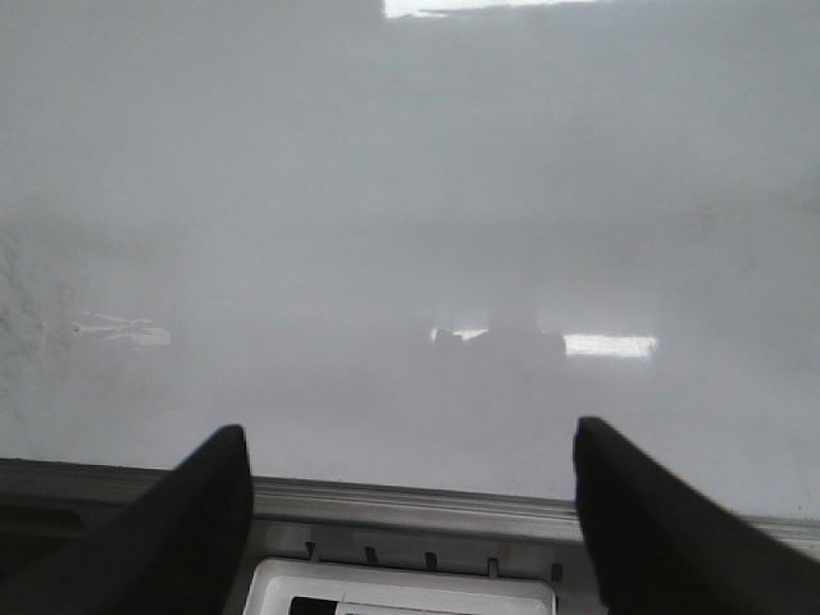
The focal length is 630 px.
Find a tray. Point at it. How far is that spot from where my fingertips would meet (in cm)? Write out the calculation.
Where the fingertips would meet: at (418, 464), depth ≈ 11.7 cm
Tray: at (399, 583), depth ≈ 41.4 cm
Ahead = object depth − fingertip depth = 41.4 − 11.7 = 29.7 cm
Right of the fingertips ≈ -1.1 cm
Down from the fingertips ≈ 15.8 cm
Straight-line distance = √(ahead² + right² + down²) = √(29.7² + (-1.1)² + 15.8²) = 33.7 cm
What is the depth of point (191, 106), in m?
0.310
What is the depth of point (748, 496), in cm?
27.4
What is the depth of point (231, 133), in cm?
30.7
